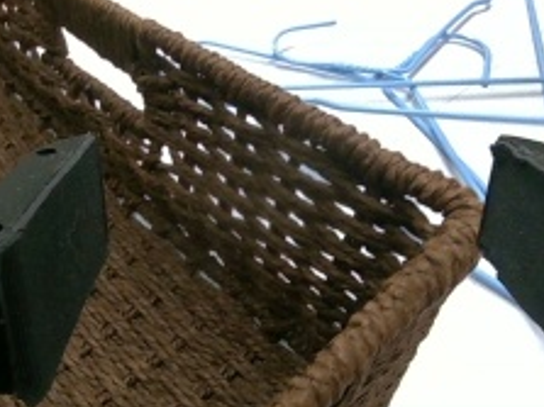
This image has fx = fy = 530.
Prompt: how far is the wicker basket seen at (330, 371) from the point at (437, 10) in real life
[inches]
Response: 16.7 inches.

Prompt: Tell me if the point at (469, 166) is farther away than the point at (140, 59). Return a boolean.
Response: True

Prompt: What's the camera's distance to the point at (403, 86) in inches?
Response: 14.7 inches.

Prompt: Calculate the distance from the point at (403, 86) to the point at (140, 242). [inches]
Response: 8.5 inches.

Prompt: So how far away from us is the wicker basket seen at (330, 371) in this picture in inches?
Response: 3.8 inches.

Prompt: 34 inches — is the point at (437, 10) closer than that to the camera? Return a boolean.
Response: True

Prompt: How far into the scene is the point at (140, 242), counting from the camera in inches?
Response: 10.5 inches.

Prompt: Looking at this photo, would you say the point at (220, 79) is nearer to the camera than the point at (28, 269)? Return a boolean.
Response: False

